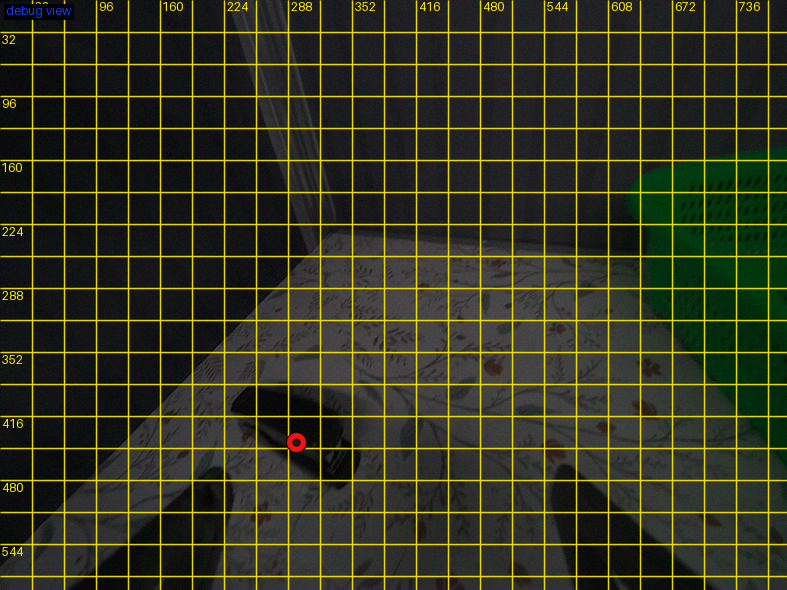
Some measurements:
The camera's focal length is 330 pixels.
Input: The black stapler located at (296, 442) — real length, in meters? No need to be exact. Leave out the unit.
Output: 0.10
